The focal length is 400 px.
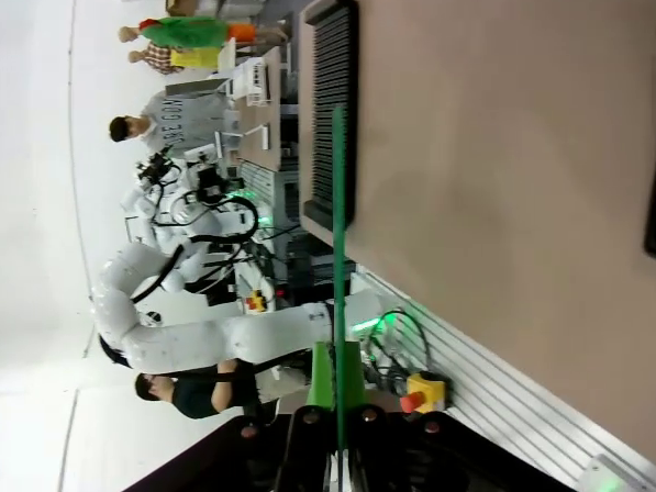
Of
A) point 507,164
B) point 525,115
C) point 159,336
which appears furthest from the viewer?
point 159,336

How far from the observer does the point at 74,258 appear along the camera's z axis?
475.3 cm

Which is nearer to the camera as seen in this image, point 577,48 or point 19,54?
point 577,48

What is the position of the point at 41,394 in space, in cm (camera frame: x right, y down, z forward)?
(-308.3, 157.5, 323.9)

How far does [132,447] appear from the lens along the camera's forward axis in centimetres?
280.8

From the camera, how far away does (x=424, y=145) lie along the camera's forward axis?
55.7 centimetres

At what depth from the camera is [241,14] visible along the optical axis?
15.570 ft

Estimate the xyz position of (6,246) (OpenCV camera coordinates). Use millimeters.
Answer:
(-4410, -29, 4150)

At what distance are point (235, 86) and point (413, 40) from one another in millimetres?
2177

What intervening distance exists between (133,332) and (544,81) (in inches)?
35.67

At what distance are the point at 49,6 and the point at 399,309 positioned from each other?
5621mm

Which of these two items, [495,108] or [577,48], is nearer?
[577,48]

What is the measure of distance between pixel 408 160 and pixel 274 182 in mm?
1424

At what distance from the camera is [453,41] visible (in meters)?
0.46

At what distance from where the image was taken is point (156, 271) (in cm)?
98.1

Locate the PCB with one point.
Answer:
(336, 204)

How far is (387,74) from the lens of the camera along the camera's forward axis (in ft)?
2.02

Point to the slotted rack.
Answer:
[331, 107]

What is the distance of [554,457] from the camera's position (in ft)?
1.67
